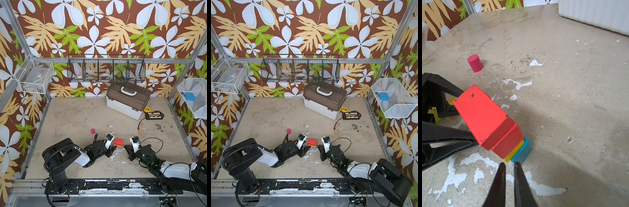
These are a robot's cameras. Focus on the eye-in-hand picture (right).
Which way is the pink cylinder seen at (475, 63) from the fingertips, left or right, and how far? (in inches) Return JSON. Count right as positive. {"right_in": -3.1}
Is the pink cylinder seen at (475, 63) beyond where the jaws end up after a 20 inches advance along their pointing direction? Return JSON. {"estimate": false}
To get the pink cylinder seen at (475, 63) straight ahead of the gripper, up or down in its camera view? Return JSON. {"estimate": "up"}
